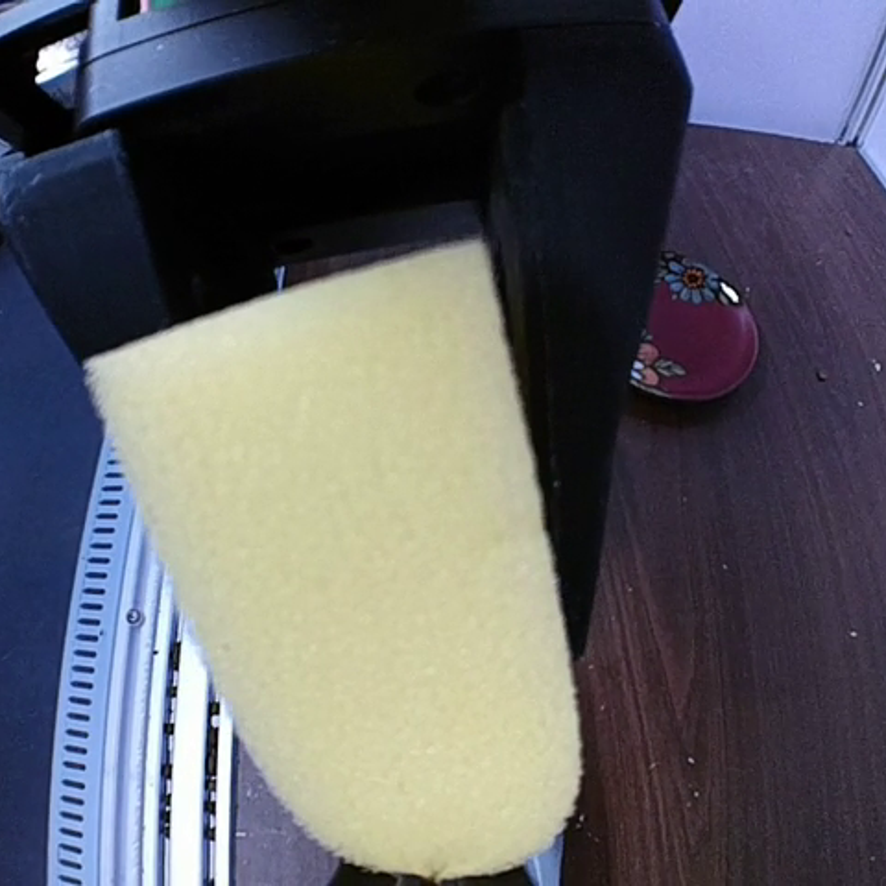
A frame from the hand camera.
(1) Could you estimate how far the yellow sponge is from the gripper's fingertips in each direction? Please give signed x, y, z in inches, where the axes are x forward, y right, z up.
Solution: (-1.8, -0.3, 2.1)
